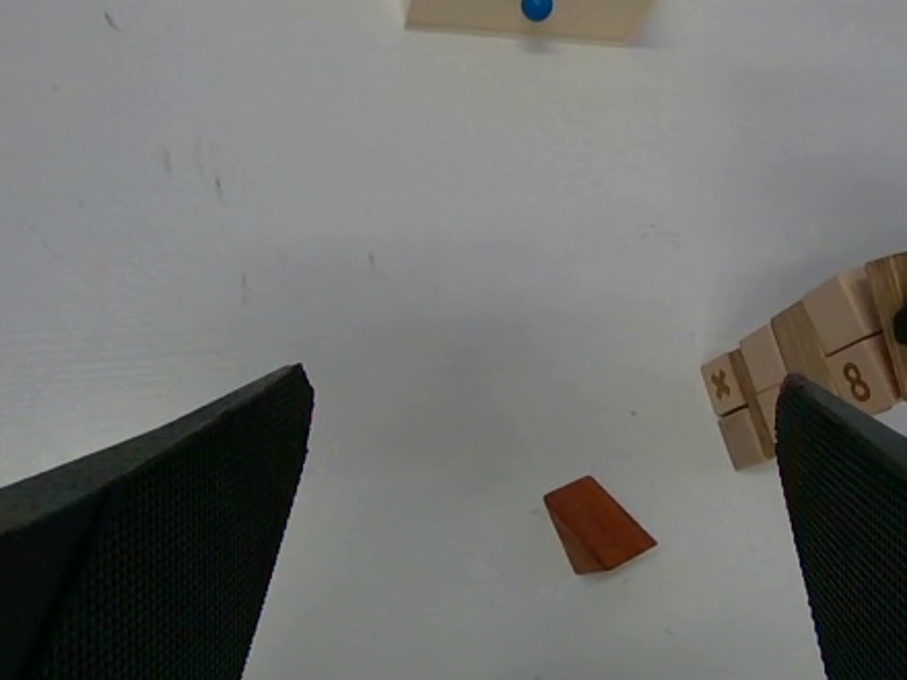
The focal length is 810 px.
Pushing the reddish brown wood block seen at (602,538) from its left side in the image, would it travel toward the middle or the edge of the photo?
(a) the middle
(b) the edge
(b)
If the reddish brown wood block seen at (602,538) were knocked straight sideways toward the farther of the photo's left and right edges, which edge would it head for, right or left?
(a) left
(b) right
(a)
